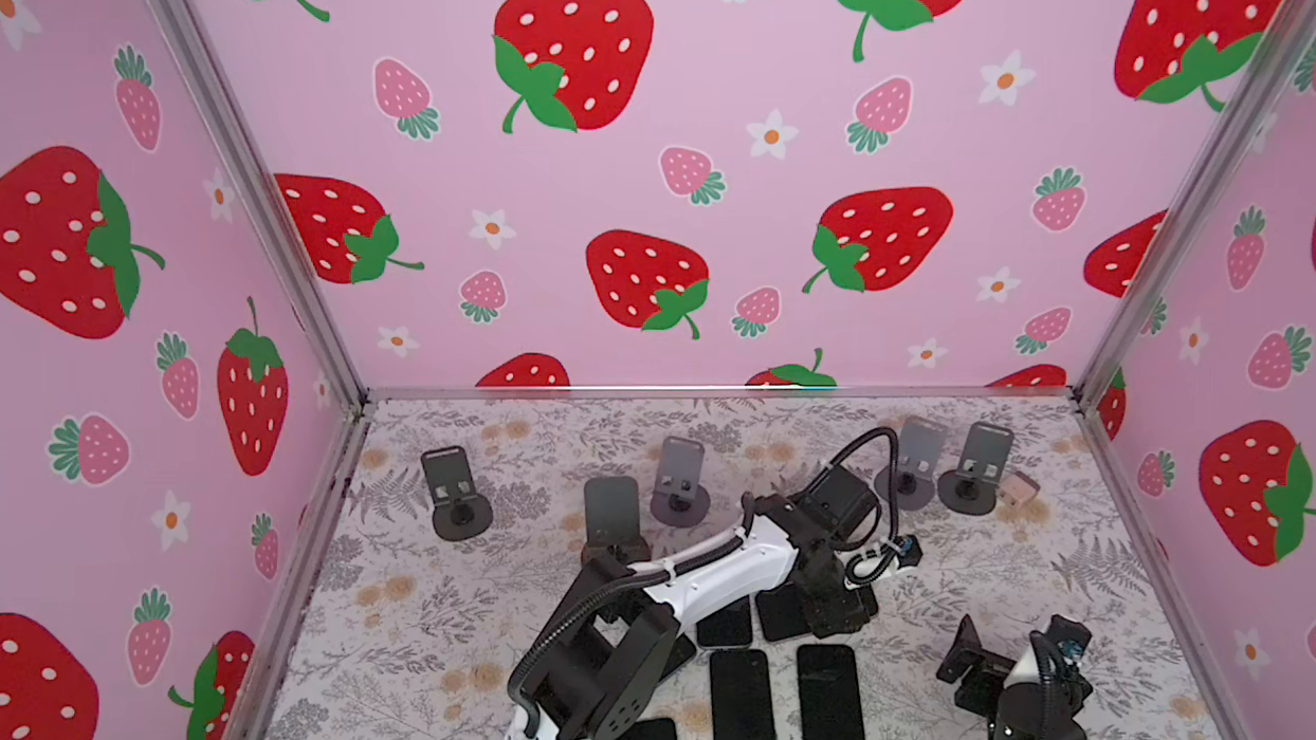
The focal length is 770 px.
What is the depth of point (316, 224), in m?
1.025
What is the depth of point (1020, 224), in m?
1.057
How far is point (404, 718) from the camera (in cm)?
90.2
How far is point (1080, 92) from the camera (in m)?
0.915
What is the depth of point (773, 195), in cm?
101.6
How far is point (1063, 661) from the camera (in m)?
0.705
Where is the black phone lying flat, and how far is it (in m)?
(738, 679), 0.927 m
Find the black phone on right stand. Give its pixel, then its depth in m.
(833, 728), 0.876 m
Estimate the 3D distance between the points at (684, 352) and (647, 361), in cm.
6.0
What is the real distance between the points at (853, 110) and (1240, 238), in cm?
49.7
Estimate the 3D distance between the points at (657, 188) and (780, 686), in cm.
64.8
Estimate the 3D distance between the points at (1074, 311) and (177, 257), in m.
1.177
